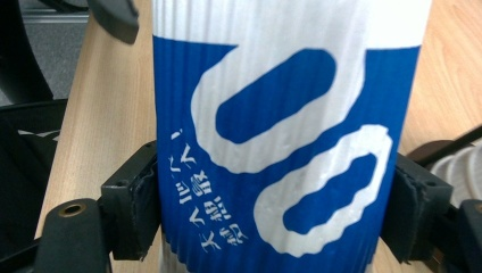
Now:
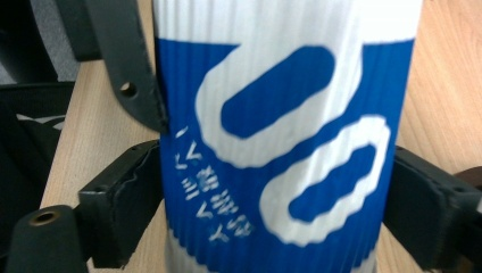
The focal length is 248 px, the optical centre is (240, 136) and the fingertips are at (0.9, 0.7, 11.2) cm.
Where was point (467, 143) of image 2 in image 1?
[425, 123]
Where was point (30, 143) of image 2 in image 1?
[31, 154]
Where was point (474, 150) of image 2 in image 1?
[432, 129]
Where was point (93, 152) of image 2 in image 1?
[88, 153]
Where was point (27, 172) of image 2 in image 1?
[30, 178]
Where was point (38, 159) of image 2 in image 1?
[38, 168]
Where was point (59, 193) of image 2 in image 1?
[60, 190]
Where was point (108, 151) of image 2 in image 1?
[101, 151]
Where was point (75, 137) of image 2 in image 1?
[71, 141]
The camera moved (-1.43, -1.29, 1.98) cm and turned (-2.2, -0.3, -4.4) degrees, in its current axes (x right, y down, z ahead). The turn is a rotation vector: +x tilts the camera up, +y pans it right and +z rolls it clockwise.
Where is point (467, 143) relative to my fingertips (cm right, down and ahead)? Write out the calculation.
Same point in image 1: (425, 123)
Lens distortion: small
With the camera's turn undone = (425, 123) rotated by (2.2, 0.3, 4.4) degrees = (428, 128)
Disparity in x = 428 − 467 = -39 px
Pixels from centre = 428 − 240 = 188 px
Depth = (focal length × move right − pixels from centre × move ahead) ÷ disparity = (248 × (-1.43) − 188 × 1.98) ÷ (-39) = (-354.64 − 372.24) ÷ (-39) = -726.88 ÷ (-39) = 18.6 cm
Right of the camera ≈ 17.2 cm
Down from the camera ≈ 0.6 cm
Offset = (right, down, depth) − fingertips = (17.2, 0.6, 18.6) − (0.9, 0.7, 11.2) = (16.3, -0.1, 7.4) cm
Would closing now pinch that exact spot? no
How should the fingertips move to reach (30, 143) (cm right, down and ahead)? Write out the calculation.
Same point in image 1: (31, 154)
Lens distortion: small
With the camera's turn undone = (31, 154) rotated by (2.2, 0.3, 4.4) degrees = (33, 128)
Disparity in y = 128 − 143 = -15 px
Pixels from centre = 128 − 136 = -8 px
Depth = (focal length × move down − pixels from centre × move ahead) ÷ disparity = (248 × (-1.29) − (-8) × 1.98) ÷ (-15) = (-319.92 − (-15.84)) ÷ (-15) = -304.08 ÷ (-15) = 20.3 cm
Right of the camera ≈ -17.4 cm
Down from the camera ≈ 0.6 cm
Offset = (right, down, depth) − fingertips = (-17.4, 0.6, 20.3) − (0.9, 0.7, 11.2) = (-18.3, -0.1, 9.1) cm
Would closing now pinch that exact spot? no
